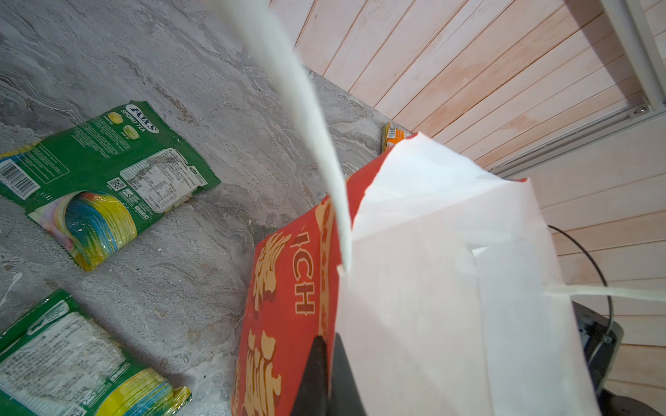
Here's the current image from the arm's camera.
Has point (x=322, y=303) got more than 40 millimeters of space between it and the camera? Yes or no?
yes
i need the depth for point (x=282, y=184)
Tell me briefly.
The depth of point (x=282, y=184) is 387 millimeters.
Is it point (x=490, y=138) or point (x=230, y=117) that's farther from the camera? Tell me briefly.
Of point (x=490, y=138) and point (x=230, y=117), the more remote from the camera is point (x=490, y=138).
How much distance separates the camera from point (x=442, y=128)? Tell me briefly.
The distance from the camera to point (x=442, y=128) is 632 millimeters.
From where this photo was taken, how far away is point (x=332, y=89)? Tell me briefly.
The distance from the camera to point (x=332, y=89) is 525 millimeters.
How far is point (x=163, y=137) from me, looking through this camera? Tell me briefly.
In this image, the depth of point (x=163, y=137) is roughly 302 millimeters.
